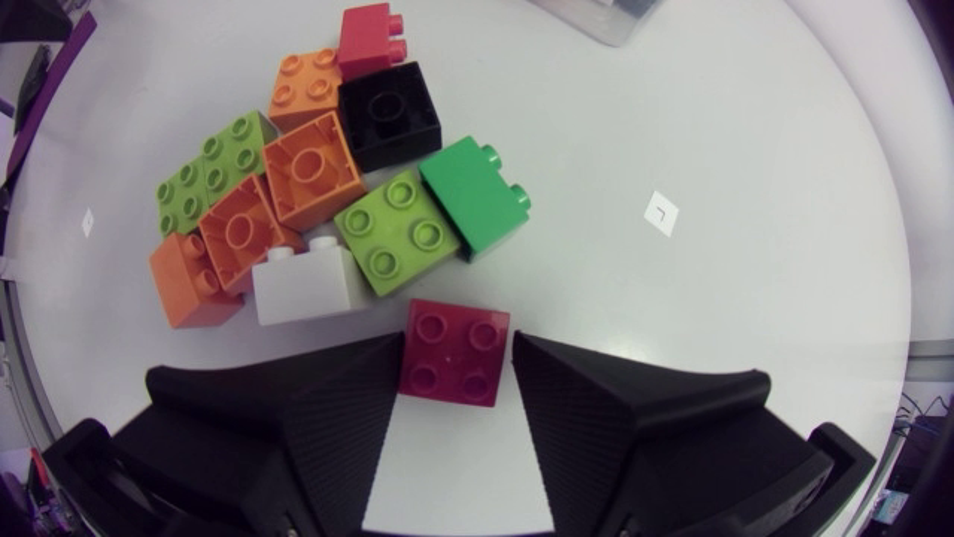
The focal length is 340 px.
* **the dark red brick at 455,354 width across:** 37 mm
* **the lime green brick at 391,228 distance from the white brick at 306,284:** 32 mm
